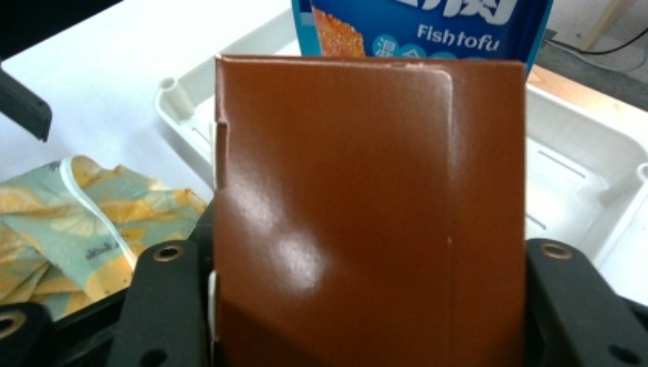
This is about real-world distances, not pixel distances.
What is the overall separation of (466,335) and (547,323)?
1.4 centimetres

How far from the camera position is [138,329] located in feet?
0.185

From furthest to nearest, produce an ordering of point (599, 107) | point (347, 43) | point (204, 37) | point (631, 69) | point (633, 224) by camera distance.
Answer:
point (631, 69) → point (204, 37) → point (599, 107) → point (633, 224) → point (347, 43)

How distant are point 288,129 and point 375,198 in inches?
0.85

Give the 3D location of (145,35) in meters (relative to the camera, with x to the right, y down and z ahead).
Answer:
(-0.210, -0.174, 0.390)

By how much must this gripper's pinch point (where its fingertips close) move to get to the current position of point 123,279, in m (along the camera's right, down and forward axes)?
(-0.111, 0.043, 0.056)

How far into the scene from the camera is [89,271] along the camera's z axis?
165mm

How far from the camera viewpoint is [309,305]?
6.7cm

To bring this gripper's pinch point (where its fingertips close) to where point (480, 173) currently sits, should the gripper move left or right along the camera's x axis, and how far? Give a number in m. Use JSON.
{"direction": "right", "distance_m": 0.021}

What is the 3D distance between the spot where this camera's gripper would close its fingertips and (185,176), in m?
0.208

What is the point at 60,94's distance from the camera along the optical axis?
0.350m

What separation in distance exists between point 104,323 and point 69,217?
14.9 centimetres

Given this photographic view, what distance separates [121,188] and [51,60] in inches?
10.73

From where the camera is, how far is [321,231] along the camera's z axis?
6.6cm

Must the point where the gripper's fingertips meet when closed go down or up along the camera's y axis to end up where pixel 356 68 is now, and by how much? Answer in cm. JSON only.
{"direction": "up", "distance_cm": 2.8}

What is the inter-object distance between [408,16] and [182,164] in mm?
216

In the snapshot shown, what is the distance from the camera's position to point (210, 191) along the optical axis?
268 millimetres

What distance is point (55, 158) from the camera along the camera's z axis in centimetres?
30.4

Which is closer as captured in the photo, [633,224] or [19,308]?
[19,308]

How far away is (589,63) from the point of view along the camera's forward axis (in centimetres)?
122.7

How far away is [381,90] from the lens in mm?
63

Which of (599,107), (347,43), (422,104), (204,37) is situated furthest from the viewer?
(204,37)

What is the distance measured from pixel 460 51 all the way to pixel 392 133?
12.1 cm

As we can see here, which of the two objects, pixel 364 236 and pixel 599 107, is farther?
pixel 599 107

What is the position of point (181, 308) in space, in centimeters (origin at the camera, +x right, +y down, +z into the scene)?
(-2.6, 2.3, 6.1)

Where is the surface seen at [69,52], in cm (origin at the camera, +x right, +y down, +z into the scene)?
(-29.8, -15.3, 38.6)

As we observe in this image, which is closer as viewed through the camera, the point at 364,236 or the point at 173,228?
the point at 364,236
